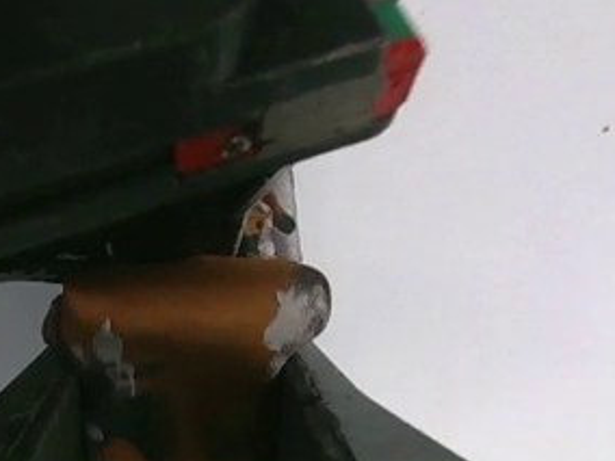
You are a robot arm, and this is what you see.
Prompt: What is the distance between the camera and the spot at (587, 356)?
Response: The camera sees the spot at (587, 356) at a depth of 190 mm.

Prompt: Is the distance from the camera to the spot at (436, 182) greater than the distance to the spot at (176, 347)?
Response: yes

Prompt: In this picture, how far from the camera is the spot at (382, 306)?
Response: The depth of the spot at (382, 306) is 177 mm.

Prompt: Compare the spot at (124, 384) with the spot at (607, 423): which one is closer to the camera?
Response: Of the spot at (124, 384) and the spot at (607, 423), the shallower in depth is the spot at (124, 384).

Prompt: Calculate the distance from the spot at (124, 384) to the spot at (414, 362).
Response: The spot at (124, 384) and the spot at (414, 362) sit about 79 mm from each other.

Prompt: Tell me the distance from the camera to the spot at (414, 362).
Response: The spot at (414, 362) appears at a camera distance of 182 mm.

